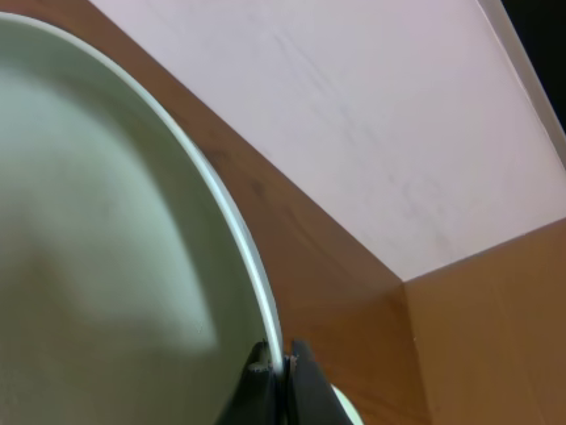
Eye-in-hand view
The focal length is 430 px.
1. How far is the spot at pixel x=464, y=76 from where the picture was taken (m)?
0.604 metres.
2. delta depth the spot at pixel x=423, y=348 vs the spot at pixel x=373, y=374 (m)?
0.168 metres.
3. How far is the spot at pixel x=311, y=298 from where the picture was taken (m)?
0.621 metres.
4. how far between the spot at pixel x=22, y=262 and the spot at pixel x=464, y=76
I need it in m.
0.613 metres.
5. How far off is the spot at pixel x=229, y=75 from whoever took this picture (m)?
0.584 metres.
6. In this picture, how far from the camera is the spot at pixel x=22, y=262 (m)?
0.136 metres.
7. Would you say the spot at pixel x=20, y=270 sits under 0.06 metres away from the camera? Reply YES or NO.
NO.
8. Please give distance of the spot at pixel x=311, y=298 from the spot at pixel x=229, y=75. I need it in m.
0.334 metres.
